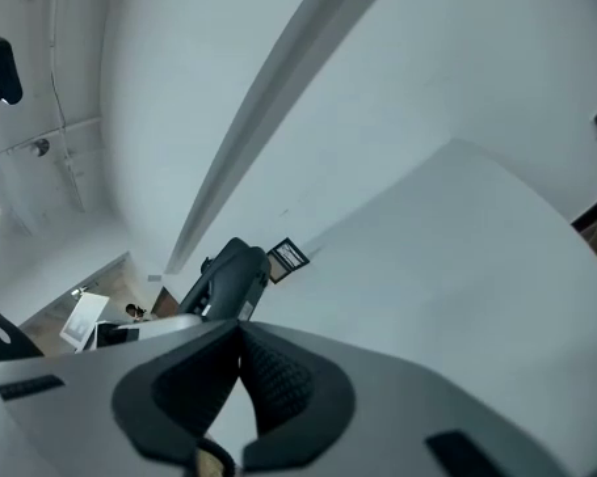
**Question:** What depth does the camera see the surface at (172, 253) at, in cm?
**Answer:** 175.1 cm

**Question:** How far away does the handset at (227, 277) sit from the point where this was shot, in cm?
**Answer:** 18.6 cm

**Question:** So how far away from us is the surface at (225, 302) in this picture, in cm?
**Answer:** 17.2 cm

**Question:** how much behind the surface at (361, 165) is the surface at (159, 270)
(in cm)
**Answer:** 145.8 cm

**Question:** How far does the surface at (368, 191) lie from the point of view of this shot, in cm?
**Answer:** 86.0 cm

